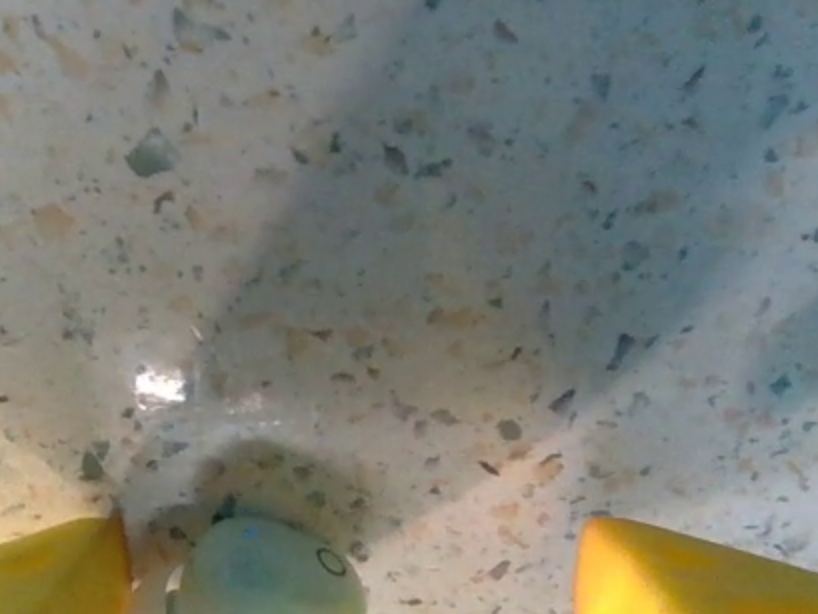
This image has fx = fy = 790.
Give me the fingertip distance to the earbud at <265, 601>. (in meters) Just the number. 0.015
